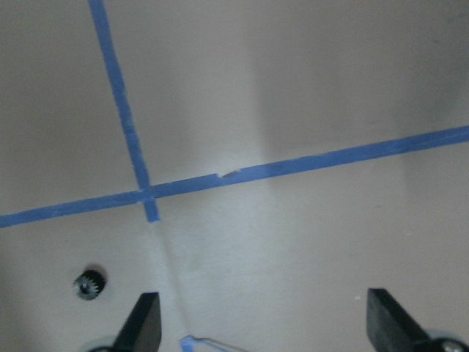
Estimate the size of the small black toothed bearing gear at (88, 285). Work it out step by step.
Physical span ≈ 2.7 cm
Endpoints: (78, 296), (100, 273)
Apparent span = √((100 − 78)² + (296 − 273)²) = 32 px
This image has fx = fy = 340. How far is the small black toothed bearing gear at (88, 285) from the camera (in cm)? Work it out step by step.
Distance from the camera = focal length × physical span ÷ apparent span = 340 × 2.7 ÷ 32 = 28.7 cm
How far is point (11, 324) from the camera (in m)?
0.302
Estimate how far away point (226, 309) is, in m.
0.267
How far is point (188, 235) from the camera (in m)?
0.255
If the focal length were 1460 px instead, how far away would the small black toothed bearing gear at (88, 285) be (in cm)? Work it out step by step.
Distance from the camera = focal length × physical span ÷ apparent span = 1460 × 2.7 ÷ 32 = 123.2 cm
